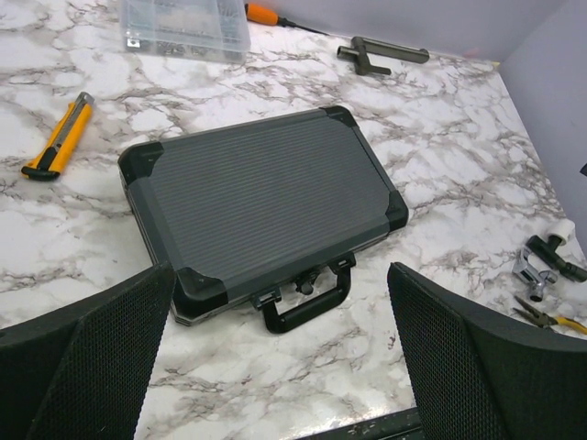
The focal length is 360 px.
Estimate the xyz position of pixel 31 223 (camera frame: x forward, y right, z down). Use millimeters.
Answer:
(426, -317, -2)

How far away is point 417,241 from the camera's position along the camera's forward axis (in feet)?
2.009

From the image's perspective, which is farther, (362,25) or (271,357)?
(362,25)

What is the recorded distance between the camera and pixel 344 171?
486mm

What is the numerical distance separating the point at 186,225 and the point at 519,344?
35.8 centimetres

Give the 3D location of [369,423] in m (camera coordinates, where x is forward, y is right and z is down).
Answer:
(0.469, 0.095, 0.263)

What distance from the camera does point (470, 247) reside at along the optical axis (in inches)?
25.47

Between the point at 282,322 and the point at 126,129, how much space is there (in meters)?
0.349

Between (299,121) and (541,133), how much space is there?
686 millimetres

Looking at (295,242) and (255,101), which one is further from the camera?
(255,101)

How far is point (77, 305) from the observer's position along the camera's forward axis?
9.7cm

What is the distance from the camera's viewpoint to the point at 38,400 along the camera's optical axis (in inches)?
2.81

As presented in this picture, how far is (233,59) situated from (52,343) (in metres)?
0.635

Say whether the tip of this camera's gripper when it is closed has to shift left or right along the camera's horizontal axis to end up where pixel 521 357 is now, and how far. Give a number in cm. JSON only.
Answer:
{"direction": "right", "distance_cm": 4.6}

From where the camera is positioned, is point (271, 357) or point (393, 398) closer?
point (271, 357)

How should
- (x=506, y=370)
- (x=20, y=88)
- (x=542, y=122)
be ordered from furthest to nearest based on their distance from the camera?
(x=542, y=122), (x=20, y=88), (x=506, y=370)

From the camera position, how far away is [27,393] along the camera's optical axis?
0.069 metres

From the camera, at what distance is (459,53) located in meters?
0.888

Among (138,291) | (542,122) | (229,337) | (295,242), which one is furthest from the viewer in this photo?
(542,122)

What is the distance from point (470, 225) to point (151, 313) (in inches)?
26.02

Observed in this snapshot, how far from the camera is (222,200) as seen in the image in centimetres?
41.0

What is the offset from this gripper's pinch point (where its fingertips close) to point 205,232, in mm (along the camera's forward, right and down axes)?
(240, -91, -10)

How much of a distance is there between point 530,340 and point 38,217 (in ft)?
1.673

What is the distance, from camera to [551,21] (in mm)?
831

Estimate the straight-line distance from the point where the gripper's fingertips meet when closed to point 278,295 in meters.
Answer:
0.299

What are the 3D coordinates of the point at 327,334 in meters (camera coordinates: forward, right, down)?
(0.496, 0.043, 0.152)

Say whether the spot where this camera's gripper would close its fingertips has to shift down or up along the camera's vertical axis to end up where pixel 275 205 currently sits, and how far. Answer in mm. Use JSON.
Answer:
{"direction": "up", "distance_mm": 41}
